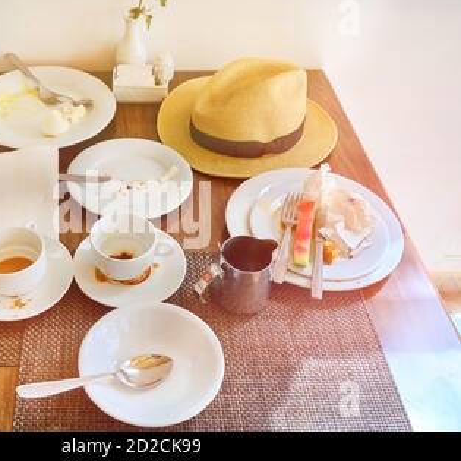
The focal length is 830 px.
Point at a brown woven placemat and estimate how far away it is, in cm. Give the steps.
Position in the image: (259, 366)
Edge pixels: (22, 363), (388, 369)
Size in pixels = sqrt((388 - 22)**2 + (369 - 363)**2) = 366 px
Real size ~ 42.6 cm
Depth = focal length * real size / size in pixels = 830 * 42.6 / 366 = 96.6 cm
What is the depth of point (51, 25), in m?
1.35
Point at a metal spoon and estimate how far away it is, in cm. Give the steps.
Position in the image: (125, 373)
Edge pixels: (18, 392), (171, 366)
Size in pixels = sqrt((171 - 18)**2 + (392 - 366)**2) = 155 px
Real size ~ 17.8 cm
Depth = focal length * real size / size in pixels = 830 * 17.8 / 155 = 95.3 cm
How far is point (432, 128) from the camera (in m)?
1.53
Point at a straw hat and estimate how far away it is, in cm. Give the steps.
Position in the image: (248, 120)
Edge pixels: (157, 119), (334, 123)
Size in pixels = sqrt((334 - 157)**2 + (123 - 119)**2) = 177 px
Real size ~ 25.7 cm
Depth = focal length * real size / size in pixels = 830 * 25.7 / 177 = 120.5 cm
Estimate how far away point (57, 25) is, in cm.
134.6
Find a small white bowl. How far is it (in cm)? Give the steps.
Position in the image: (154, 340)
Edge pixels: (79, 353), (223, 373)
Size in pixels = sqrt((223 - 79)**2 + (373 - 353)**2) = 145 px
Real size ~ 16.7 cm
Depth = focal length * real size / size in pixels = 830 * 16.7 / 145 = 95.6 cm
